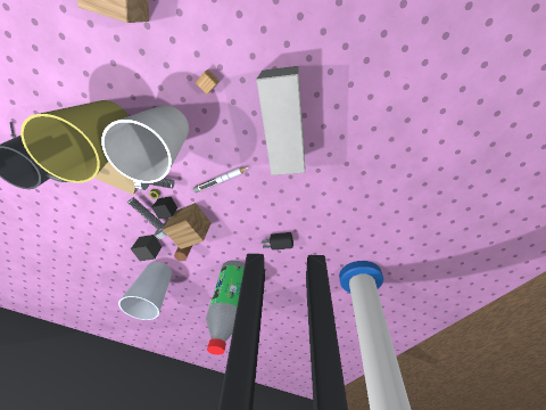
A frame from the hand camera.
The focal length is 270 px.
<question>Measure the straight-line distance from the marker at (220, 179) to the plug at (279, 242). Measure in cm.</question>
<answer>16.0 centimeters</answer>
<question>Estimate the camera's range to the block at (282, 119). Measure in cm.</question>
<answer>34.0 centimeters</answer>
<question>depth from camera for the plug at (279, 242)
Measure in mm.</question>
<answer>510 millimeters</answer>
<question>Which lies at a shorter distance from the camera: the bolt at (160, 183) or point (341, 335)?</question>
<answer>The bolt at (160, 183)</answer>
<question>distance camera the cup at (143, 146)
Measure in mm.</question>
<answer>398 millimeters</answer>
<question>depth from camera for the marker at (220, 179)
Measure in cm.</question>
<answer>45.8 centimeters</answer>
